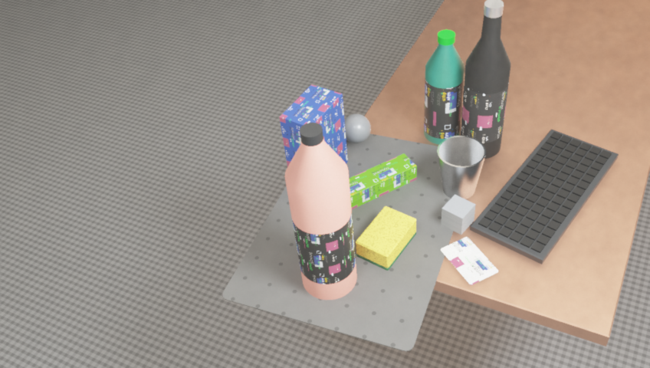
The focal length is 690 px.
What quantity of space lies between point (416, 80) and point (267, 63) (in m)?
1.290

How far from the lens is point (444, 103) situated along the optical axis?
1255 millimetres

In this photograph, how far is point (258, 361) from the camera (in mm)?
1726

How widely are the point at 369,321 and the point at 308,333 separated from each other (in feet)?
2.480

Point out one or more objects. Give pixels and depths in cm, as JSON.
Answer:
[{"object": "cup", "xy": [461, 156], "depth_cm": 122.0}, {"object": "sponge", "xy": [385, 238], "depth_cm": 111.4}, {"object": "keyboard", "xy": [544, 195], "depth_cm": 118.3}, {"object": "bottle", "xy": [487, 83], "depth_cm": 116.5}]

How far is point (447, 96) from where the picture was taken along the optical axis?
48.93 inches

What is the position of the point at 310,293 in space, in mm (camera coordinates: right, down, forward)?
(-22, 173, 1089)

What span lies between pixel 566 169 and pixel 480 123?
0.568ft

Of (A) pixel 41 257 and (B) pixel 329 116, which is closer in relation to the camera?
(B) pixel 329 116

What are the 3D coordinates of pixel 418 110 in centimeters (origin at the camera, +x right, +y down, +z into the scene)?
(19.2, -15.1, 140.5)

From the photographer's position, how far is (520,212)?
1160 mm

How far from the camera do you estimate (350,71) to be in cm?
258.5

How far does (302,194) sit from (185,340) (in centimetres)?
100.7

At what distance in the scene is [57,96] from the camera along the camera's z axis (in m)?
2.625

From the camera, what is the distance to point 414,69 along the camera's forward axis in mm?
1507

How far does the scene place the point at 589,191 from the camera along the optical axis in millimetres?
1186

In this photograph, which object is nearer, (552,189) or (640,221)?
(552,189)

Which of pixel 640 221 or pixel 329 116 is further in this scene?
pixel 640 221
